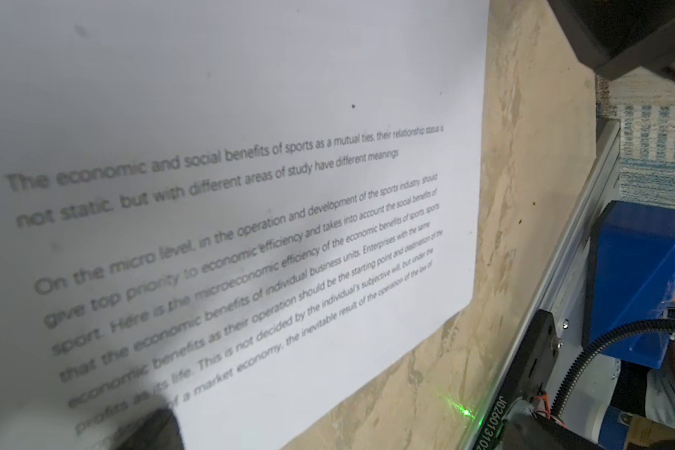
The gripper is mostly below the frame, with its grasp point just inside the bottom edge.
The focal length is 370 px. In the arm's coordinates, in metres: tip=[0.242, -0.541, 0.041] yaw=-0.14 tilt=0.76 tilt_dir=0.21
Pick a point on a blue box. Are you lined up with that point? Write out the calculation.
Blue box: at (637, 276)
Where the gripper would land, going straight down: (277, 378)
Error right in the image: about 0.364 m
Error up in the image: about -0.050 m (measured in the arm's xy plane; from this camera angle, the point appears above the landing spot)
Image right, in the arm's axes = (cos(yaw), sin(yaw)) = (cos(-0.14), sin(-0.14)) = (0.990, -0.140)
Image up, in the arm's axes = (-sin(yaw), cos(yaw)) = (0.140, 0.990)
Move = error right * image right + error up * image up = 0.364 * (0.990, -0.140) + (-0.050) * (0.140, 0.990) = (0.353, -0.100) m
Goal = tip + move = (0.242, -0.541) + (0.353, -0.100) = (0.595, -0.641) m
Distance to move = sqrt(0.353^2 + (-0.100)^2) = 0.367 m
Lined up (within 0.02 m)? 0.367 >= 0.02, so no
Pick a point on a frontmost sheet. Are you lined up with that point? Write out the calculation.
Frontmost sheet: at (237, 75)
Where the gripper would land, going straight down: (277, 378)
Error right in the image: about -0.010 m
Error up in the image: about 0.083 m
Image right, in the arm's axes = (cos(yaw), sin(yaw)) = (cos(-0.14), sin(-0.14)) = (0.990, -0.140)
Image up, in the arm's axes = (-sin(yaw), cos(yaw)) = (0.140, 0.990)
Move = error right * image right + error up * image up = -0.010 * (0.990, -0.140) + 0.083 * (0.140, 0.990) = (0.002, 0.084) m
Goal = tip + move = (0.242, -0.541) + (0.002, 0.084) = (0.244, -0.457) m
Distance to move = sqrt(0.002^2 + 0.084^2) = 0.084 m
Lined up (within 0.02 m)? 0.084 >= 0.02, so no
